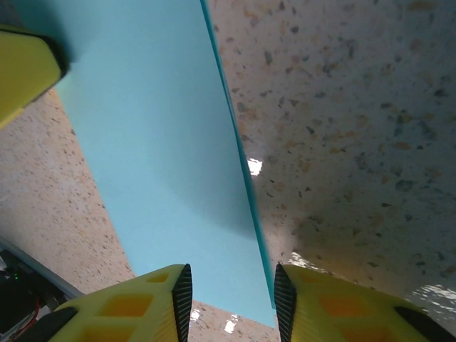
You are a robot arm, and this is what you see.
In this image, the depth of the cyan sheet at (143, 96) is roughly 10.1cm.
To line up with the cyan sheet at (143, 96), the gripper must shift left.
The up/down move of the end effector in its own frame that lines it up with the cyan sheet at (143, 96) is 5.3cm up.
